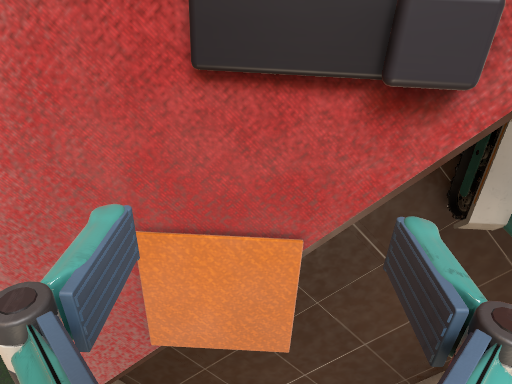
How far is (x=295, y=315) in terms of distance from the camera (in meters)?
1.327

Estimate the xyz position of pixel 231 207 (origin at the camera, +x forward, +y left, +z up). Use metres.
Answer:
(0.252, 0.018, -0.011)

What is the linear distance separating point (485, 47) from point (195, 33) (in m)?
0.150

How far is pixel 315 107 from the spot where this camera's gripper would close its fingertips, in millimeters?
111

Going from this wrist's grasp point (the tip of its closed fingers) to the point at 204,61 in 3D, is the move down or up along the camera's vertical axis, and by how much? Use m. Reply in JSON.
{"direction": "up", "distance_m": 0.089}

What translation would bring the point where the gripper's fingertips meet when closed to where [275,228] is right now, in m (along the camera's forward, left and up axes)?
(0.125, -0.012, -0.010)

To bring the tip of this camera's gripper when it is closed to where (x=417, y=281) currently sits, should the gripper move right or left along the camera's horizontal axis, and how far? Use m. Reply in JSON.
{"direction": "right", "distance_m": 0.048}

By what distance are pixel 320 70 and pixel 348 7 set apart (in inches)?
1.30

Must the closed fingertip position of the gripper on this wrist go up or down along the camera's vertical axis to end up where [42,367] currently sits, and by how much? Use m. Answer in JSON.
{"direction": "down", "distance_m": 0.022}

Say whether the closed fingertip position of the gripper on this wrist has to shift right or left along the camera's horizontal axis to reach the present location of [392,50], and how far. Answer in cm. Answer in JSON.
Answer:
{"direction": "right", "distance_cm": 6.8}

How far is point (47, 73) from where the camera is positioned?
21.0 cm

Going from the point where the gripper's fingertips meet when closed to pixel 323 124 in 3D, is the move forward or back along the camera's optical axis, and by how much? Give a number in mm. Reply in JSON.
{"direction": "forward", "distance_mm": 85}

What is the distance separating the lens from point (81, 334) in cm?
9.8

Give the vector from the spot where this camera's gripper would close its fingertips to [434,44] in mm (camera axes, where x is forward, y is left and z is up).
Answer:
(43, -88, 92)

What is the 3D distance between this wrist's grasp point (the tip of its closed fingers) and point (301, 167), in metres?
0.109

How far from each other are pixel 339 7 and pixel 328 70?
0.031 metres

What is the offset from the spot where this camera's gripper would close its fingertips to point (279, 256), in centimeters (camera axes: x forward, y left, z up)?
(13.1, -1.5, -3.2)

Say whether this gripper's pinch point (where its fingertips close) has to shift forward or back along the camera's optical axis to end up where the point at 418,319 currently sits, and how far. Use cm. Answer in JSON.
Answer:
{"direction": "back", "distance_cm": 2.5}

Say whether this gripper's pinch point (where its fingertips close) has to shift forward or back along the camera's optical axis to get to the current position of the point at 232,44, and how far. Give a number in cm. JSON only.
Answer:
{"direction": "forward", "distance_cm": 5.6}

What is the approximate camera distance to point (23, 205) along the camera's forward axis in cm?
25.7
